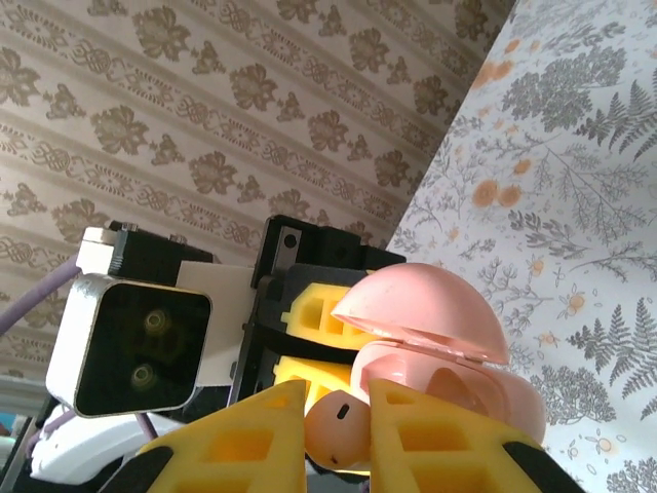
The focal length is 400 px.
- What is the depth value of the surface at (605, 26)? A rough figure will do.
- 18 inches
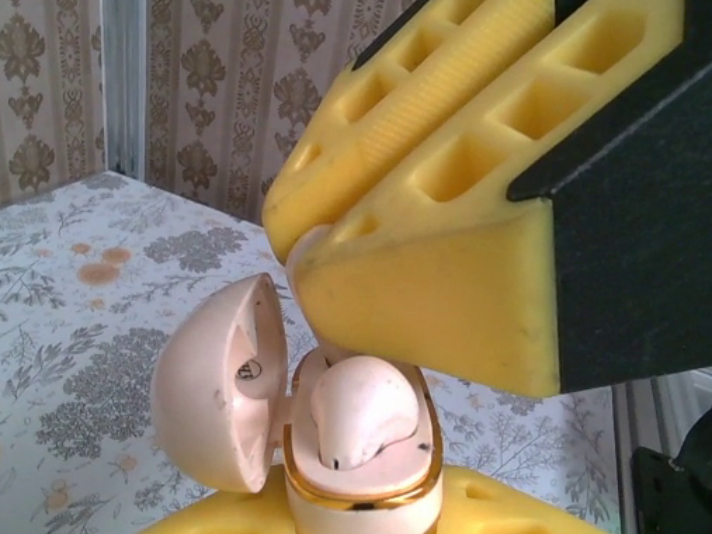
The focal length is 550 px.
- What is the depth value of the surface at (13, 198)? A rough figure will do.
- 27 inches
